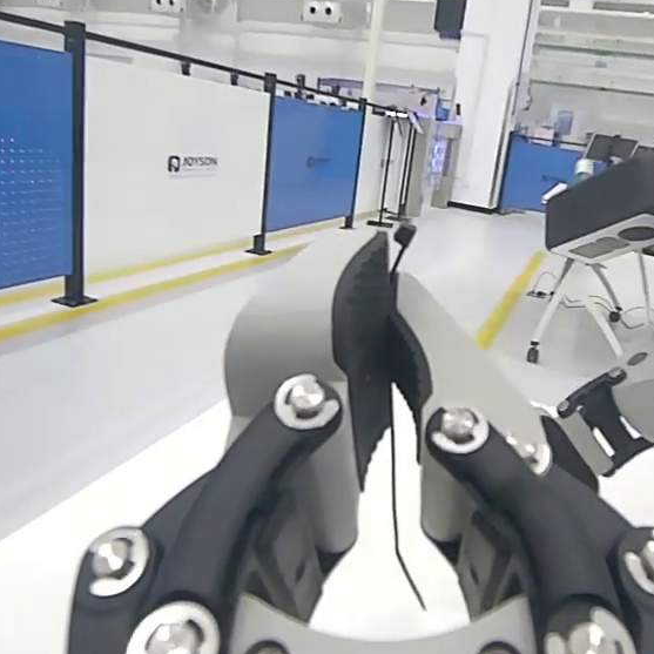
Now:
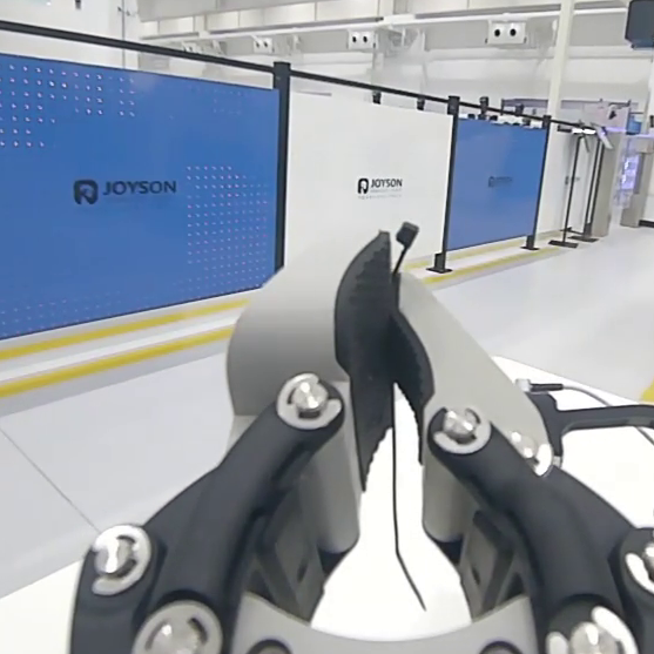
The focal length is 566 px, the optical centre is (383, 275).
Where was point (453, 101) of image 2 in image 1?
[270, 78]
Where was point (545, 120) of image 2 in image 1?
[361, 102]
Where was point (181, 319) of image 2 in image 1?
out of view
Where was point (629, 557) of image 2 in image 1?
on the gripper
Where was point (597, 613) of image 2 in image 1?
on the gripper
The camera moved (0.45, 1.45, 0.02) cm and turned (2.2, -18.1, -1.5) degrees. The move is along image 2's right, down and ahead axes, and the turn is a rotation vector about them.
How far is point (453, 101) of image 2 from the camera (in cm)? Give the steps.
Match in image 1: (270, 78)
Lens distortion: small
Corrected for the turn = (270, 78) rotated by (-2.2, 18.1, 1.5) degrees = (456, 104)
Shift in x = 456 − 453 = 3 px, too small to triangulate
Estimated depth ≈ 339.3 cm
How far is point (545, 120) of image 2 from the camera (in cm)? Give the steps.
Match in image 1: (361, 102)
Lens distortion: small
Corrected for the turn = (361, 102) rotated by (-2.2, 18.1, 1.5) degrees = (548, 121)
Shift in x = 548 − 545 = 3 px, too small to triangulate
Estimated depth ≈ 410.0 cm
